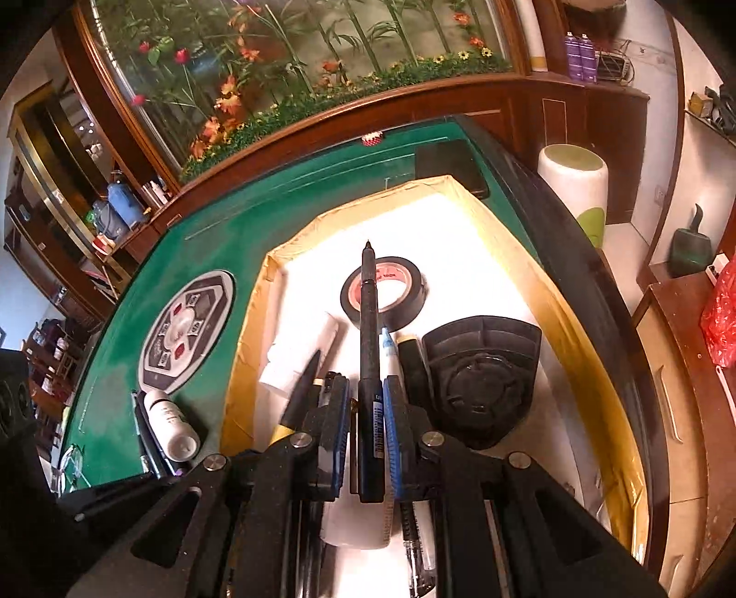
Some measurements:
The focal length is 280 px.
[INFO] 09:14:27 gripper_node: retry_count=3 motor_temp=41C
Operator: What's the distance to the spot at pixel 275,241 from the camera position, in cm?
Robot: 34.0
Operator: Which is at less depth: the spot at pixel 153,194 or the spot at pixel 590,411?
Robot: spot at pixel 590,411
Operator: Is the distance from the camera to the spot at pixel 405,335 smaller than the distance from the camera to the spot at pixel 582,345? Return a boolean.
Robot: False
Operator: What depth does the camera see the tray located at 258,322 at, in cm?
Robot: 21.3
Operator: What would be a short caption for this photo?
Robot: Gripper holding a pen above a box of items
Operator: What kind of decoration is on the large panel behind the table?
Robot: Green stems with flowers and leaves
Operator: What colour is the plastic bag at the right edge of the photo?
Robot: Red
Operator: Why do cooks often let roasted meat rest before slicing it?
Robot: Resting helps the meat hold on to its juices when it is cut.
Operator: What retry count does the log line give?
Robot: The log line gives a retry count of 3.
